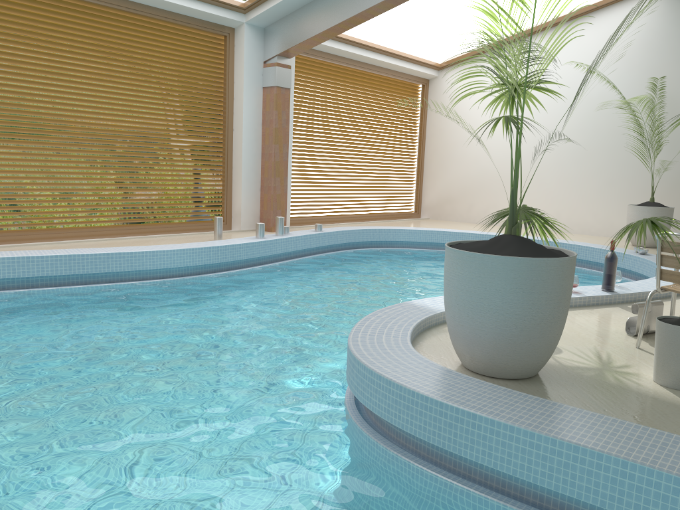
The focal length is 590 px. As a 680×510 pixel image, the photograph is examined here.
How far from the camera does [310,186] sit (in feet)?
35.2

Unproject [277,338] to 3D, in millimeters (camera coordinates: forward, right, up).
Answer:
(4408, -470, -624)

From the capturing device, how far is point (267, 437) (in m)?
2.79

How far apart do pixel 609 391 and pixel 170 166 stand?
705 centimetres

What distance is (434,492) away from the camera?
7.79ft

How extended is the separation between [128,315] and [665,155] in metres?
9.07

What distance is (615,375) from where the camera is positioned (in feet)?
10.2

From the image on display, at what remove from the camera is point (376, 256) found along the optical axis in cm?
879

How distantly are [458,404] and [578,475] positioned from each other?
515 millimetres

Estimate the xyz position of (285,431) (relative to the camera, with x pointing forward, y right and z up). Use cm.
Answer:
(286, -26, -86)

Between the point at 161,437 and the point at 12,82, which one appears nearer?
the point at 161,437

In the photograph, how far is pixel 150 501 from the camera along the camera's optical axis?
223 cm

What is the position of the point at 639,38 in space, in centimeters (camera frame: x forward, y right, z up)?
(1002, 510, 368)

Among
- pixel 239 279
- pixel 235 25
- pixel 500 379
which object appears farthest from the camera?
pixel 235 25

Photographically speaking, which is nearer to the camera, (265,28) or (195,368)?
(195,368)

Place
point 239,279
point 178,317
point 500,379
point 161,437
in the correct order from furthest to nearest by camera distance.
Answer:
point 239,279 → point 178,317 → point 500,379 → point 161,437

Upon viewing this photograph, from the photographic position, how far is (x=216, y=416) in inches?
118

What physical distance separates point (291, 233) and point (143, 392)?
17.1ft

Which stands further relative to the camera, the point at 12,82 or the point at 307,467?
the point at 12,82

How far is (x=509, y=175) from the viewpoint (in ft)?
38.5

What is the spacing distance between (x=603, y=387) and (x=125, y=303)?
13.1ft

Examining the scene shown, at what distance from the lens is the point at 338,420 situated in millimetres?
3012

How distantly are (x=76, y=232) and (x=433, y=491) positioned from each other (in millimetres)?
6248
